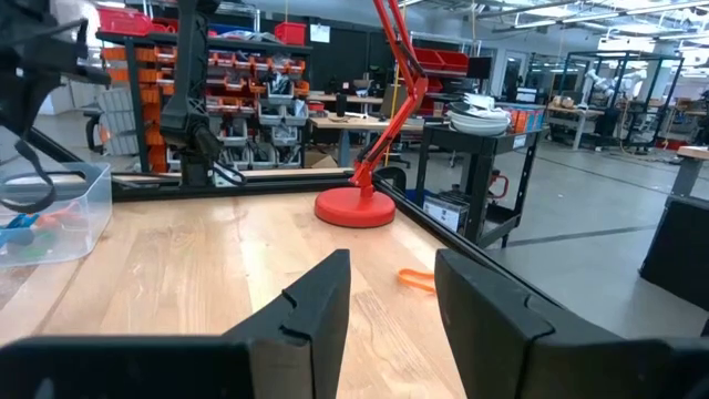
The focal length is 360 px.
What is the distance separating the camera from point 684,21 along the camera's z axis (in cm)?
526.1

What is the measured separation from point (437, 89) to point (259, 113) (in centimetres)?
333.0

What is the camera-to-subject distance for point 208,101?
6.826 feet

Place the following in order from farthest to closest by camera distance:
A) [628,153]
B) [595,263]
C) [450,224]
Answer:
1. [628,153]
2. [595,263]
3. [450,224]

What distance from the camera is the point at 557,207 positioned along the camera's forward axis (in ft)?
10.982

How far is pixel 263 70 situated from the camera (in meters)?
2.123

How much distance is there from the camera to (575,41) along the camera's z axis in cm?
551.4

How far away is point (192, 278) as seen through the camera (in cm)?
42.6

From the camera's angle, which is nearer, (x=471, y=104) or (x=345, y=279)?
(x=345, y=279)

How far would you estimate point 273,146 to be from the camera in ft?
7.391

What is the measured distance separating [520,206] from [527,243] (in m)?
0.323

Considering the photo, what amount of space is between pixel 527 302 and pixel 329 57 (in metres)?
5.010

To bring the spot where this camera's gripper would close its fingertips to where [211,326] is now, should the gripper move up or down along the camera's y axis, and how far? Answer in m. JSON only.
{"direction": "down", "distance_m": 0.104}

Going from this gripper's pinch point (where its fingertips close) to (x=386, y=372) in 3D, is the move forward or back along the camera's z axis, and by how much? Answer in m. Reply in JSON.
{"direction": "forward", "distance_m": 0.201}

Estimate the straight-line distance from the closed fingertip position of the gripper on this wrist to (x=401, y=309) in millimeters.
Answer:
308

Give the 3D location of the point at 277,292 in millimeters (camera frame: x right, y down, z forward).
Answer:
(-90, 104, 411)

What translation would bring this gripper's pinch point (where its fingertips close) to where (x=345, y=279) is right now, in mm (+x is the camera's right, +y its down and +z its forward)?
(-13, 1, -21)

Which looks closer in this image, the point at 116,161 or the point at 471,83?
the point at 116,161

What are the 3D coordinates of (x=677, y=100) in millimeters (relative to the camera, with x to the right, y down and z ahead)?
(4817, -1516, 5330)

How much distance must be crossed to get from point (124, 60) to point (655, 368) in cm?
281.5

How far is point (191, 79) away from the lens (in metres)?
0.626

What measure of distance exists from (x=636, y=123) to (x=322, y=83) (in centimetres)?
486.2

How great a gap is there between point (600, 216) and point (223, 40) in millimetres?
3343

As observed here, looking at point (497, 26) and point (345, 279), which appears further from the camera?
point (497, 26)

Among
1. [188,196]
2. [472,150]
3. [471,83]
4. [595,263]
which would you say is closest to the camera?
[188,196]

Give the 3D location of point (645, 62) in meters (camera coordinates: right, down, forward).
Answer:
(4.380, -2.102, 5.380)

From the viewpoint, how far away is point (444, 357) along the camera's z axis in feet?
1.088
